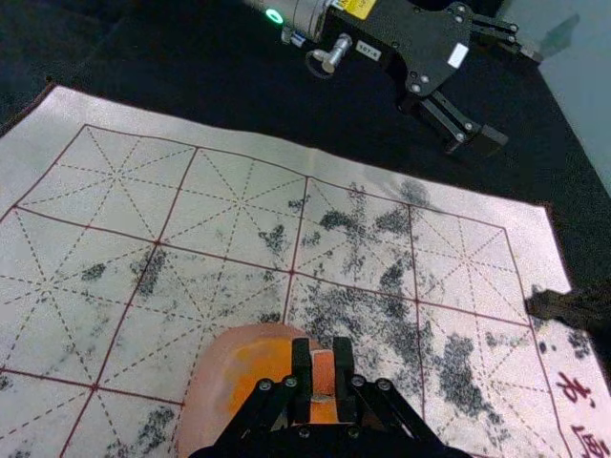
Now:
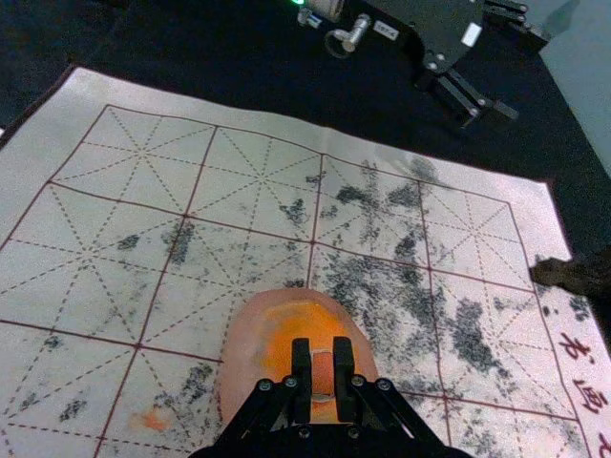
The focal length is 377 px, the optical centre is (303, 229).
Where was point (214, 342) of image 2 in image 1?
[178, 382]
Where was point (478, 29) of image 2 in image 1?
[465, 49]
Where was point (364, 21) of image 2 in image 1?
[344, 41]
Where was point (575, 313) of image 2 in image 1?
[574, 350]
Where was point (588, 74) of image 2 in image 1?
[589, 93]
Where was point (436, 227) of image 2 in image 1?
[426, 255]
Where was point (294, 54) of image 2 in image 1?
[284, 72]
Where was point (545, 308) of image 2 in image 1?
[542, 344]
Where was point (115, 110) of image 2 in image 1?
[92, 130]
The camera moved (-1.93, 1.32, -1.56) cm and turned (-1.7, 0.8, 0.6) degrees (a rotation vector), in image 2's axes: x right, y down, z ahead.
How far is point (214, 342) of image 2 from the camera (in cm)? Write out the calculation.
In image 1: (178, 382)
Lens distortion: small
With the camera's turn undone = (178, 382) rotated by (1.7, -0.8, -0.6) degrees = (175, 371)
Shift in x = 175 - 214 = -39 px
Pixels from centre = 175 - 303 = -128 px
Depth = (focal length · move right - pixels from centre · move ahead) / shift = (377 · (-1.93) - (-128) · (-1.56)) / (-39) = (-727.61 - 199.68) / (-39) = -927.29 / (-39) = 23.8 cm
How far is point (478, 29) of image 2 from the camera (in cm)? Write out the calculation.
In image 1: (465, 49)
Lens distortion: small
With the camera's turn undone = (465, 49) rotated by (1.7, -0.8, -0.6) degrees = (459, 34)
Shift in x = 459 - 478 = -19 px
Pixels from centre = 459 - 303 = 156 px
Depth = (focal length · move right - pixels from centre · move ahead) / shift = (377 · (-1.93) - 156 · (-1.56)) / (-19) = (-727.61 - (-243.36)) / (-19) = -484.25 / (-19) = 25.5 cm
